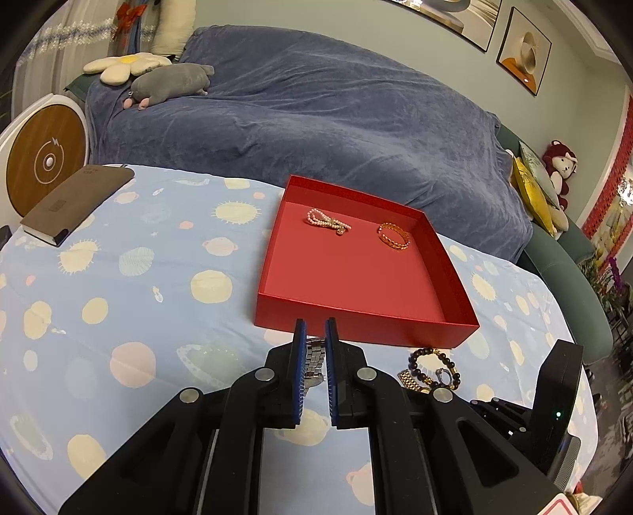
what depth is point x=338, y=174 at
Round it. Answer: Roughly 80 cm.
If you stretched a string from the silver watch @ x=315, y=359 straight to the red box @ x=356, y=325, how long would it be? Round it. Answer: Roughly 10 cm.
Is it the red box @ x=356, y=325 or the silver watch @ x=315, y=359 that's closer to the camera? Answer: The silver watch.
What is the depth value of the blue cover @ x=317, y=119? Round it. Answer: Roughly 91 cm.
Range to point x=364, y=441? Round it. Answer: Roughly 17 cm.
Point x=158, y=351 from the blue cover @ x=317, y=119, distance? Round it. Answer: Roughly 103 cm.
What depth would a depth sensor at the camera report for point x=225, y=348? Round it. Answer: Roughly 20 cm.
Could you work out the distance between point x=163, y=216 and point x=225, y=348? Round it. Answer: Roughly 22 cm.
